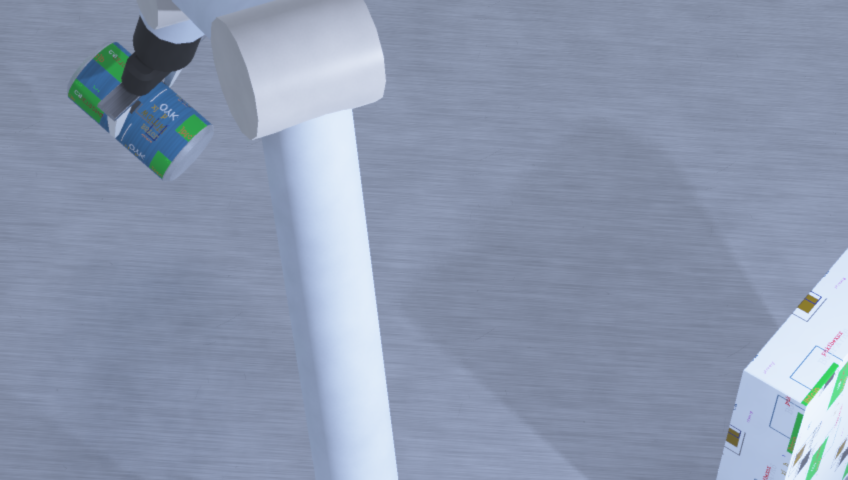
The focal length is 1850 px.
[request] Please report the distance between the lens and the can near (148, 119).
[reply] 1.61 m or so.
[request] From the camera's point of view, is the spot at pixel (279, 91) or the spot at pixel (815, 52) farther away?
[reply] The spot at pixel (815, 52) sits farther back.
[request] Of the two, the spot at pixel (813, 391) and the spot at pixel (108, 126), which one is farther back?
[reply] My answer is the spot at pixel (108, 126).
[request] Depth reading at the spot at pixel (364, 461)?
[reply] The depth is 1.29 m.
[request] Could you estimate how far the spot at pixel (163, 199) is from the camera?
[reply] It's roughly 1.80 m from the lens.
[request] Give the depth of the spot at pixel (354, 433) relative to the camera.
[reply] 1.28 m or so.
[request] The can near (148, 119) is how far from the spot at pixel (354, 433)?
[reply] Roughly 0.45 m in a straight line.
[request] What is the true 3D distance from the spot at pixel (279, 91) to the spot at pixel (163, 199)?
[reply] It comes to 0.72 m.
